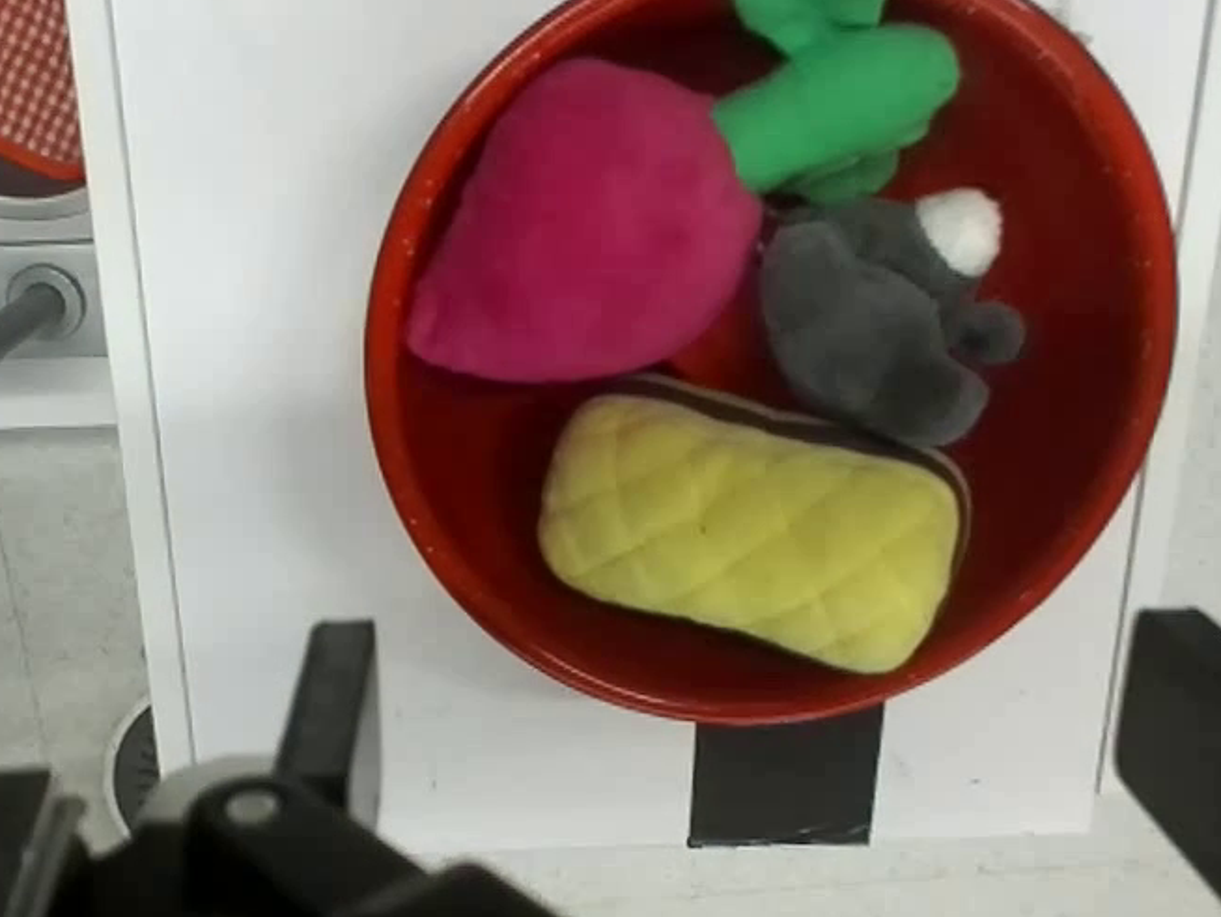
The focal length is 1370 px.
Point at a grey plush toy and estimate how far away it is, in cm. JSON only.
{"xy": [876, 329], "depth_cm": 26.7}
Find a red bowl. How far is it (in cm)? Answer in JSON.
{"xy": [1081, 391], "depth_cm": 28.2}
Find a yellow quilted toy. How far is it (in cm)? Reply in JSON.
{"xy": [755, 525], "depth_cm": 26.9}
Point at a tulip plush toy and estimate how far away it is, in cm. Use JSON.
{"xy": [596, 225], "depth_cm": 25.4}
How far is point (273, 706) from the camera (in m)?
0.351
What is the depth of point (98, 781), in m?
1.262
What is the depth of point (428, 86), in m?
0.301
